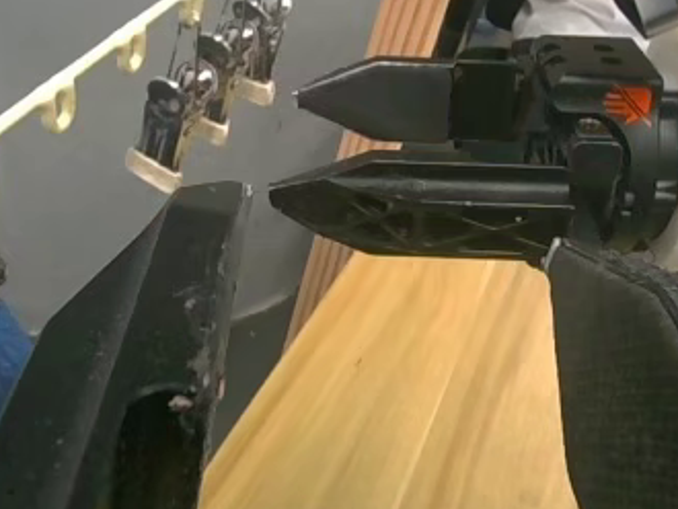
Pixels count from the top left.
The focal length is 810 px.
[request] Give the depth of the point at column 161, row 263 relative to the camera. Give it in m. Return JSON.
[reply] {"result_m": 0.076}
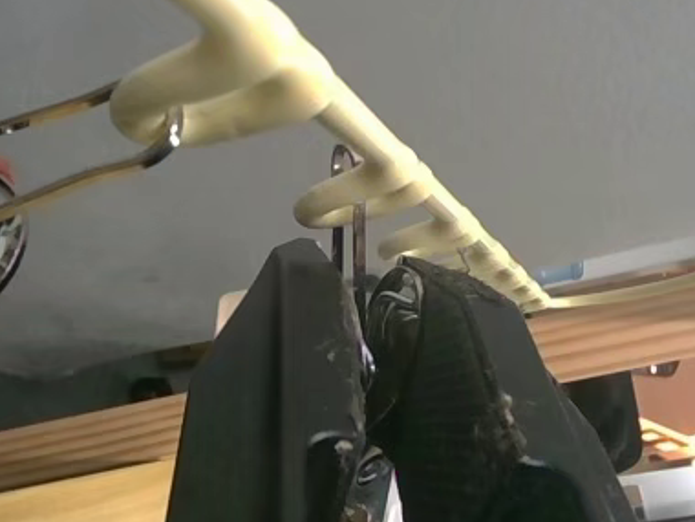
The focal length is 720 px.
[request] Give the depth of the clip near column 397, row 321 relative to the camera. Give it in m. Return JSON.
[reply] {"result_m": 0.086}
